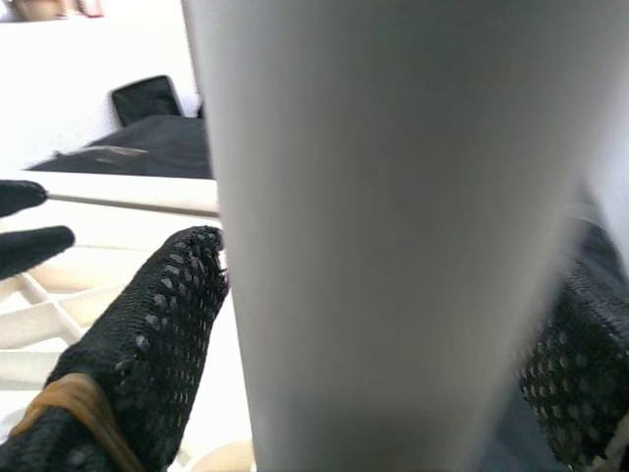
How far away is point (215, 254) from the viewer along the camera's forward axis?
8.4cm

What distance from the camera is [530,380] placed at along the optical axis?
7.2cm

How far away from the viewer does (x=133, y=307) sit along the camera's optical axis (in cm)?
6.2

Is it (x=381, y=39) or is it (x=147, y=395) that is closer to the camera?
(x=381, y=39)

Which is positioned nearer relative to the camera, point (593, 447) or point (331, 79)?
point (331, 79)

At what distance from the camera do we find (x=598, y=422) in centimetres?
6.1

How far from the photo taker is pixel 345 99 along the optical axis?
3.9 centimetres

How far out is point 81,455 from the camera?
0.172ft

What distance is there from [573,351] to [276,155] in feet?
0.184

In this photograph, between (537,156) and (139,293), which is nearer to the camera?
(537,156)

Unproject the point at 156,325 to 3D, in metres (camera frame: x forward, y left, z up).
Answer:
(0.061, 0.024, -0.014)

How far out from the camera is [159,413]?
60 millimetres

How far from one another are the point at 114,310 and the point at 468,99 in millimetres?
58

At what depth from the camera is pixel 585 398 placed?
0.062 meters

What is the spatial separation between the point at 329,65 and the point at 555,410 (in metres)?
0.068

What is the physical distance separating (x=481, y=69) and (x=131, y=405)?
2.34 inches

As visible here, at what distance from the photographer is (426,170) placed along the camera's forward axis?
40mm

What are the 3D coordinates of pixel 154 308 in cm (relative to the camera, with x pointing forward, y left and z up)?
(6.3, 2.5, -1.2)

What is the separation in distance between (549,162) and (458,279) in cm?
1.5

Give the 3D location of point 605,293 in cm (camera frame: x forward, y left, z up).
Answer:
(6.5, -4.8, -1.0)
